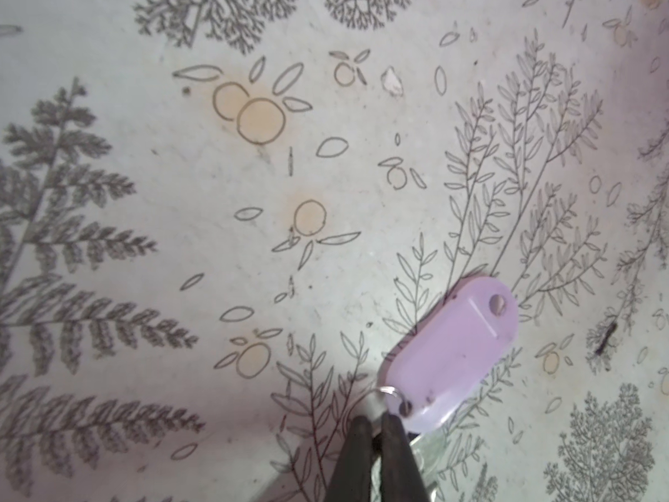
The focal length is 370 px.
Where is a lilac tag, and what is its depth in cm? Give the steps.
Location: (462, 340)
Opposite edges: (408, 402), (507, 288)
Apparent size = sqrt((507 - 408)^2 + (402 - 288)^2) = 151 px
True size ≈ 4.5 cm
Depth = focal length * true size / apparent size = 370 * 4.5 / 151 = 11.0 cm
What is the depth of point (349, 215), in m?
0.097
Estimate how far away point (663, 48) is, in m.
0.155
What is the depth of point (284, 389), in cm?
9.1
